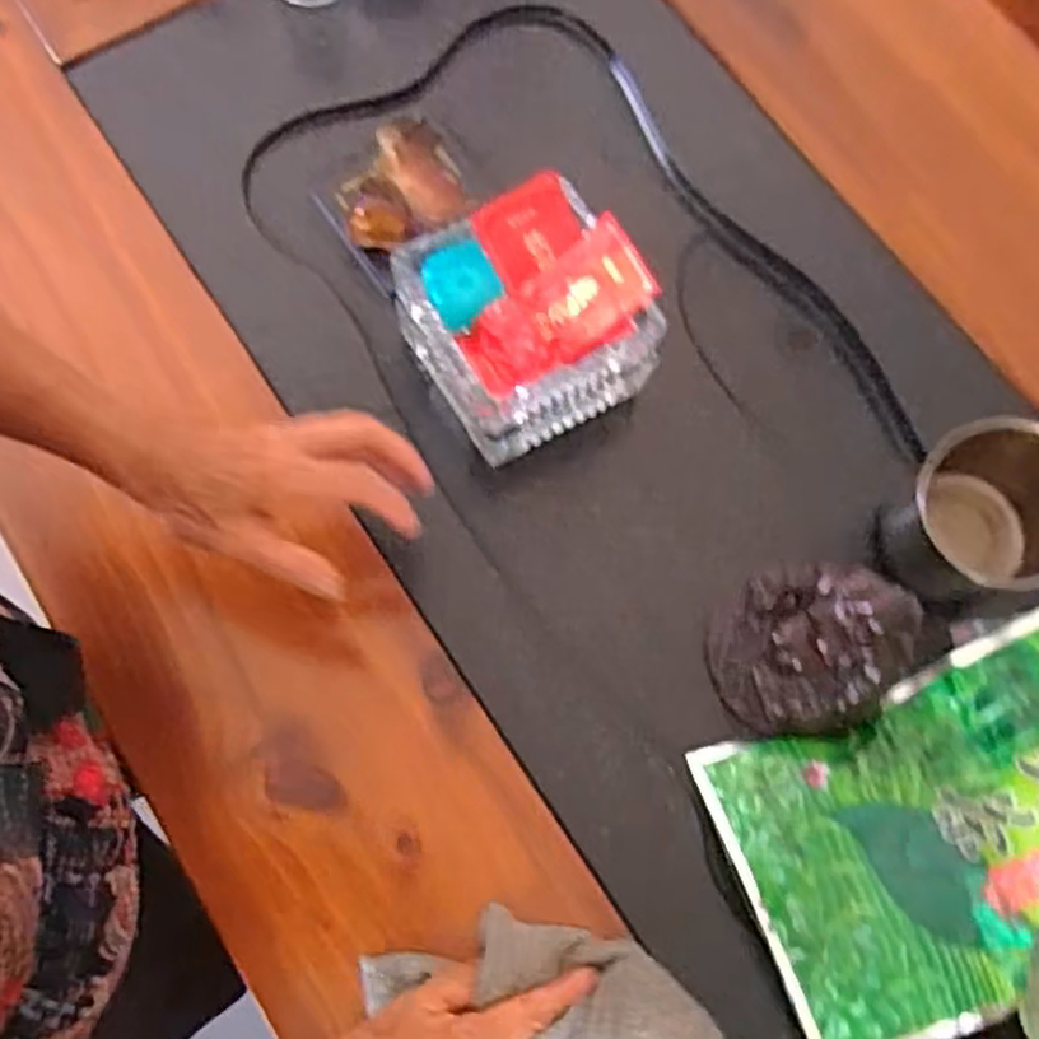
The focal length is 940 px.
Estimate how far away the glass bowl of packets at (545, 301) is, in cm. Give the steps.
Opposite edges: (425, 377), (645, 259)
Real span ≈ 15.2 cm
Span in pixels = √((645 - 425)² + (377 - 259)²) = 250 px
Depth = focal length × real span / span in pixels = 940 × 15.2 / 250 = 57.2 cm
